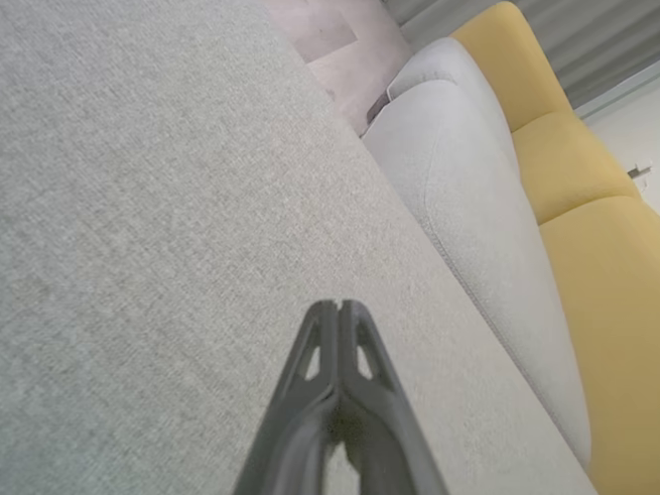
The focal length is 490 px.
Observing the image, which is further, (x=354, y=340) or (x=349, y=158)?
(x=349, y=158)

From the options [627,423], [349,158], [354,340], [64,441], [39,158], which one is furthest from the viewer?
[627,423]

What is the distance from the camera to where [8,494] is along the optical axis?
10.9 centimetres

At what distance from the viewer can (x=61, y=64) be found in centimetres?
17.8

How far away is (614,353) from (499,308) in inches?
20.53

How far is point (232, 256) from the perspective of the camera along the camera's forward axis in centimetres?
19.7

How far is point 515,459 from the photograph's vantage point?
1.072 ft

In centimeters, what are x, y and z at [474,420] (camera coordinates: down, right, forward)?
(10.9, 9.1, 30.2)

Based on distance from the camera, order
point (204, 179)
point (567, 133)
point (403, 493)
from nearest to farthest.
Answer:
1. point (403, 493)
2. point (204, 179)
3. point (567, 133)

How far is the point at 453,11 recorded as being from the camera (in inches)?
135.74

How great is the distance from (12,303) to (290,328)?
0.104 meters

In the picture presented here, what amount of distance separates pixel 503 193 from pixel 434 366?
0.824 m

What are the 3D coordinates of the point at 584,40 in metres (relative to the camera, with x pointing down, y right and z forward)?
(-1.404, 1.732, 3.362)

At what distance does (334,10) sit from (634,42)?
2.315 metres

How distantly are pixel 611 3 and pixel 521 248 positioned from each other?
3.196 meters

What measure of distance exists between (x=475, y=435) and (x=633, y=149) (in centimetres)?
268.0

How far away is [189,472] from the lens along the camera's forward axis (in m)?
0.143

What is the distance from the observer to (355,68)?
6.731 ft

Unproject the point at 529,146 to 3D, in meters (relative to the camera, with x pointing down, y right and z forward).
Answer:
(-0.487, 0.967, 2.396)

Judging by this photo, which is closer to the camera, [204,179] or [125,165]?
[125,165]

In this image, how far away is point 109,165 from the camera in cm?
17.2

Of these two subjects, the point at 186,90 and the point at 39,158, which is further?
the point at 186,90

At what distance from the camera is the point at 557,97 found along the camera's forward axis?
8.927 ft
